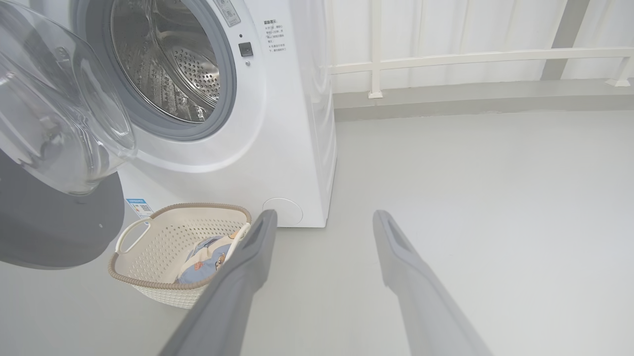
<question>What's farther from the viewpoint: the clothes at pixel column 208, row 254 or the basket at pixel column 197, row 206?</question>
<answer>basket</answer>
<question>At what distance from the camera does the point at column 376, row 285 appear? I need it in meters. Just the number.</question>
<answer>0.514</answer>
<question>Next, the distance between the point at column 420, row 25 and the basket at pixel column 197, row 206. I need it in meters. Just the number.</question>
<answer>1.121</answer>
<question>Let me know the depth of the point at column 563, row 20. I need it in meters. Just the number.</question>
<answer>0.924</answer>
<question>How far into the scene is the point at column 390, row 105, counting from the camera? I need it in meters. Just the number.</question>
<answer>1.138</answer>
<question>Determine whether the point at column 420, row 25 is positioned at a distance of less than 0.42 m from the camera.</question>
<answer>no</answer>
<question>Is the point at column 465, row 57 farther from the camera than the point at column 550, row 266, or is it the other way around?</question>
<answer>point at column 465, row 57</answer>
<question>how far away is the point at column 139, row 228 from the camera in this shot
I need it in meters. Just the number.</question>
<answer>0.570</answer>
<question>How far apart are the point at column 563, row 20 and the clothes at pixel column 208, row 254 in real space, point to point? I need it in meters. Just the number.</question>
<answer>1.524</answer>
